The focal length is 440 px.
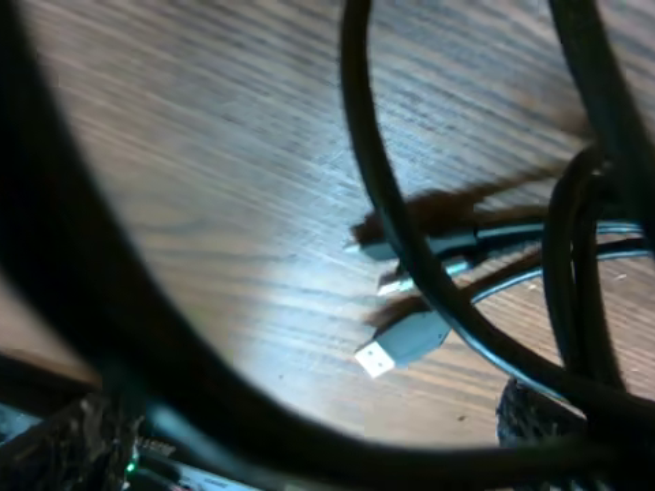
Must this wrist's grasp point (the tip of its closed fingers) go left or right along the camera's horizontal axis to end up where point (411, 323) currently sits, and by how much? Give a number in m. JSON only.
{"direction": "right", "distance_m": 0.032}

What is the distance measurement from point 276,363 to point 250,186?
0.362ft

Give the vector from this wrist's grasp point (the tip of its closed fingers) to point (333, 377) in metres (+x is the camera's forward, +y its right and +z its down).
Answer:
(0.120, 0.005, 0.030)

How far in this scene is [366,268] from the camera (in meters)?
0.153

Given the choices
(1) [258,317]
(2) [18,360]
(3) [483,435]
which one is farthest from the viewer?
(2) [18,360]

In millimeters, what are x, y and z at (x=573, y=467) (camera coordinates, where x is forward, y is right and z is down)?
(70, 39, 35)

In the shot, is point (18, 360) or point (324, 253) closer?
point (324, 253)

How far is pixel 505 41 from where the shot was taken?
0.092 metres

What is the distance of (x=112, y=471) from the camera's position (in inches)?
3.38

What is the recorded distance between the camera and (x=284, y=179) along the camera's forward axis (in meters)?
0.132

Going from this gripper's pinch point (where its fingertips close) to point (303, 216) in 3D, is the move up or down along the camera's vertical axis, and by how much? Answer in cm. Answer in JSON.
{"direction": "up", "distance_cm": 4.3}

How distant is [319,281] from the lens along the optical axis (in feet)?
0.538

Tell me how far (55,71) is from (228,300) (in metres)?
0.103

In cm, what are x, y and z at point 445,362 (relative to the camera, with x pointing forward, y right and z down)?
(18.5, 4.9, 4.9)

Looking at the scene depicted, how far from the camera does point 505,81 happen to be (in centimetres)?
9.8

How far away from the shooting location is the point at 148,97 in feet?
0.399

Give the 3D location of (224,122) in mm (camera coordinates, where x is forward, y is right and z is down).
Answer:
(122, -29, -34)

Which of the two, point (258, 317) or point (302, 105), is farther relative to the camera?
point (258, 317)

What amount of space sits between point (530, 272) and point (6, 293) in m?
0.249

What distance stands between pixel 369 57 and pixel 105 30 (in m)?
0.067

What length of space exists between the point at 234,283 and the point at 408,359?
0.074m

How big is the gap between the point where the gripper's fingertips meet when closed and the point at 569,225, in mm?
68

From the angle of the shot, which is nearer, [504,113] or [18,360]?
[504,113]

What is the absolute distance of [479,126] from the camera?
10.7 centimetres

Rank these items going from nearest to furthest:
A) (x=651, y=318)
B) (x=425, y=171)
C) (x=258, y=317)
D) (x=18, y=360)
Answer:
(x=425, y=171), (x=651, y=318), (x=258, y=317), (x=18, y=360)

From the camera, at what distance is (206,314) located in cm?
19.8

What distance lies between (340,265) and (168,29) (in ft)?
0.287
